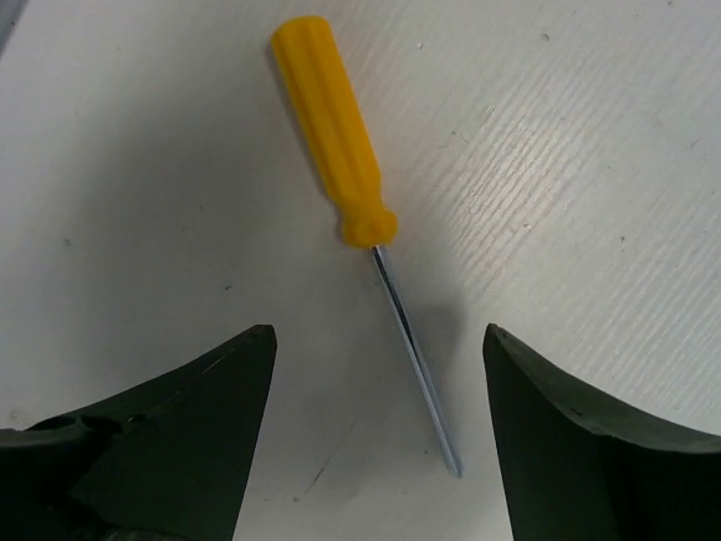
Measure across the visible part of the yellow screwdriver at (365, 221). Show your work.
Actual size ≈ 16.3 cm
Opposite edges: (294, 18), (453, 473)
Size in pixels = √((453 - 294)² + (473 - 18)²) = 482 px
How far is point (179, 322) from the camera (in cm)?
16.7
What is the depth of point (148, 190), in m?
0.156
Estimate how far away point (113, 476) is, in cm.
6.6
